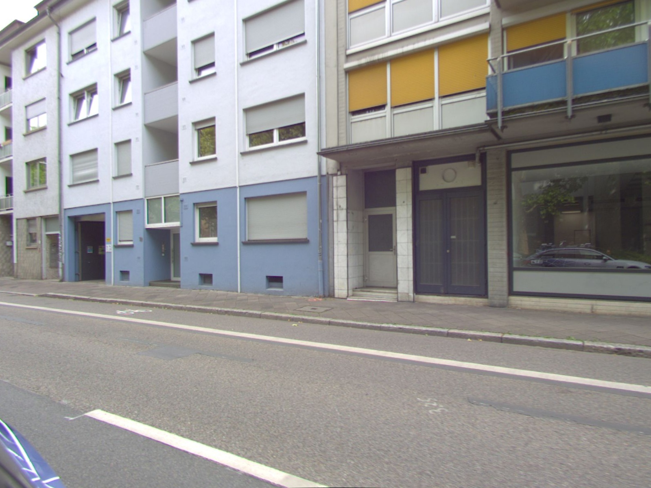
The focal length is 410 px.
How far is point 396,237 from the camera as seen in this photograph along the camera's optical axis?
11000 mm

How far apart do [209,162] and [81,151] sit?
8656 millimetres

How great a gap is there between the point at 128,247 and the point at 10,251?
13.1 metres

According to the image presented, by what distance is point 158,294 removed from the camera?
13.9m

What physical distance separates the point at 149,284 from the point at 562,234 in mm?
23740

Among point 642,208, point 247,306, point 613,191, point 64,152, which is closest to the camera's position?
point 247,306

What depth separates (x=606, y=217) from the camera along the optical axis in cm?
1905

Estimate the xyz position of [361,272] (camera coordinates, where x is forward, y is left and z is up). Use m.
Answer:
(11.46, -1.01, -0.77)

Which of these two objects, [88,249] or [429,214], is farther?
[88,249]

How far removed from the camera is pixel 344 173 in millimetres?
10880

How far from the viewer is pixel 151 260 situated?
53.3 feet

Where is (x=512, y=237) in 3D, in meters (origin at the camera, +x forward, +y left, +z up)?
(8.66, -4.05, 0.13)

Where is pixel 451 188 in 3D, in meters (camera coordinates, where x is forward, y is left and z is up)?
(9.40, -2.97, 1.27)

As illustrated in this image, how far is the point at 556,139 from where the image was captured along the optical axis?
8.11 metres

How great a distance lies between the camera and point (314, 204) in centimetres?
1139

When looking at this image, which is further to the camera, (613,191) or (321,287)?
(613,191)

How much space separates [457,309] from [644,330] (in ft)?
10.7

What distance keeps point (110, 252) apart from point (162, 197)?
7457mm

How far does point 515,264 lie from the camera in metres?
8.63

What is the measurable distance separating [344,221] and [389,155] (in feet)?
6.75

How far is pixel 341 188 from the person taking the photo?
429 inches

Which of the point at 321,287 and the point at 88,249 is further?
the point at 88,249

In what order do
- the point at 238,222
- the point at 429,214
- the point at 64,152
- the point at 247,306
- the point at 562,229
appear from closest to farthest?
the point at 429,214 < the point at 247,306 < the point at 238,222 < the point at 64,152 < the point at 562,229
